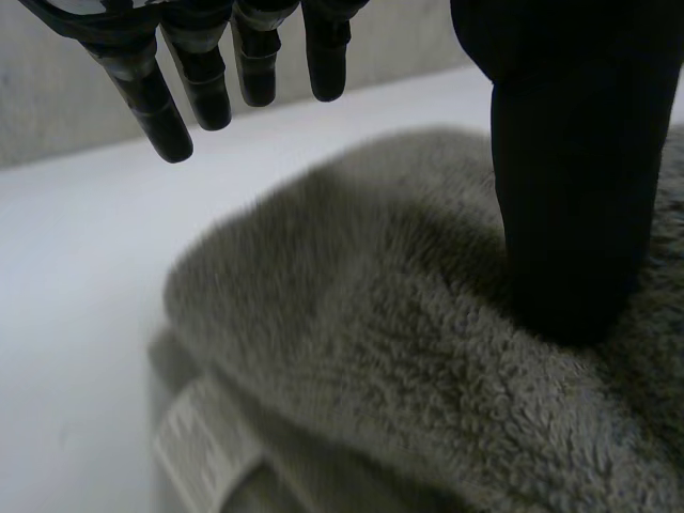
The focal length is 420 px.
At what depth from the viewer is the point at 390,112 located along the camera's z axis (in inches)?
22.58

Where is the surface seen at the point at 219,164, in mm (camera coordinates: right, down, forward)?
(-133, -103, 450)

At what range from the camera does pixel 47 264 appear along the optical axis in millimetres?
296

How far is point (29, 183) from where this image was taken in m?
0.47

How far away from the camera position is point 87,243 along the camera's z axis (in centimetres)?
31.9

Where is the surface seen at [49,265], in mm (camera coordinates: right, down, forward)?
(-208, 4, 295)

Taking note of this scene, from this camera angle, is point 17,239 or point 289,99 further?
point 289,99

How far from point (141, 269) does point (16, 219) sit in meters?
0.19

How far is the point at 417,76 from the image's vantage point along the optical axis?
750 mm

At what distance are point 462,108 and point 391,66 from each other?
21.1cm

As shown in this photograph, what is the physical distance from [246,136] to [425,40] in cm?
40.1

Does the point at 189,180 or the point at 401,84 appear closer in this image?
the point at 189,180

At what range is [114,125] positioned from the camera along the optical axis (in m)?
0.58

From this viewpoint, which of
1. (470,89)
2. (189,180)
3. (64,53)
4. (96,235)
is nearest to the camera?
(96,235)

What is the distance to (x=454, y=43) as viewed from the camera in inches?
29.78

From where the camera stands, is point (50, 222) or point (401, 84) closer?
point (50, 222)

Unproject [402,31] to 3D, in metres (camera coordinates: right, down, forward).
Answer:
(0.100, -0.384, 0.701)

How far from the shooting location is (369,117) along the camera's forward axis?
56.3 cm

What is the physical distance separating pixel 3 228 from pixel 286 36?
1.494 ft

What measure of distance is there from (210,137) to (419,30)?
418 mm

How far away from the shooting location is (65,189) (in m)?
0.43

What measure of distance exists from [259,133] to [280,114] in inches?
3.39

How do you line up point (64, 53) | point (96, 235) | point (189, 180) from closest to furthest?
1. point (96, 235)
2. point (189, 180)
3. point (64, 53)
